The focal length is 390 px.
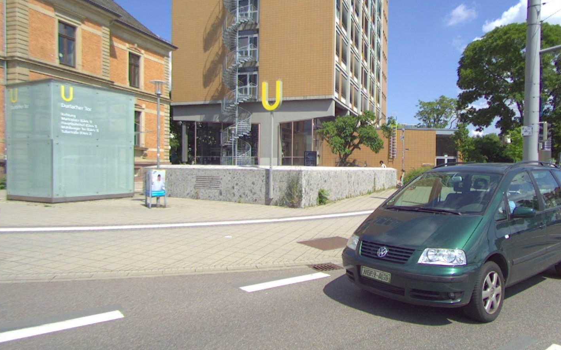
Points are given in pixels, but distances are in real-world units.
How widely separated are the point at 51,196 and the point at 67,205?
1.15m

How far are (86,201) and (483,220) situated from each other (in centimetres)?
1403

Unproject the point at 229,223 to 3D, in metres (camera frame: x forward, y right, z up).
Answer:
(10.35, -1.32, -1.23)

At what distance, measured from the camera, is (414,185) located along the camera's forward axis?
18.4 feet

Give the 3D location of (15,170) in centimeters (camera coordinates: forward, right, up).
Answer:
(1510, -974, 16)

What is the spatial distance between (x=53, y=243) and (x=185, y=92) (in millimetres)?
35889

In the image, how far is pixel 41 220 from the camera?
33.6 ft

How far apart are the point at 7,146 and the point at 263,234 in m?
12.0

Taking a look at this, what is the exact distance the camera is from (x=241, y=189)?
15.2 metres

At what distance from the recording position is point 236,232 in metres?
9.17

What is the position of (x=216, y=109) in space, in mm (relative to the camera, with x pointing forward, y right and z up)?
(41070, -6634, 6506)

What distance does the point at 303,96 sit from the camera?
37.1m

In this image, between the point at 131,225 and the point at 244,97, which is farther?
the point at 244,97

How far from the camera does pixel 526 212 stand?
14.3 ft

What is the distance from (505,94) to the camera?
5142 centimetres

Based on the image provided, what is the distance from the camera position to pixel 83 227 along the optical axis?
9.53 metres

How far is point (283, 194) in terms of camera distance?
14.2m

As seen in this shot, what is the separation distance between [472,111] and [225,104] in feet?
123

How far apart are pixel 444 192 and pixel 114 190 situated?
44.6 ft

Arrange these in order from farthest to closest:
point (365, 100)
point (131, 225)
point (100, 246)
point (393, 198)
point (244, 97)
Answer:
point (365, 100), point (244, 97), point (131, 225), point (100, 246), point (393, 198)

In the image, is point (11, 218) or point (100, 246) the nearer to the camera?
point (100, 246)

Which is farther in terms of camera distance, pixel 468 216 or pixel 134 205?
pixel 134 205

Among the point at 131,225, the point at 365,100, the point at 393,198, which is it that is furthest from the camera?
the point at 365,100
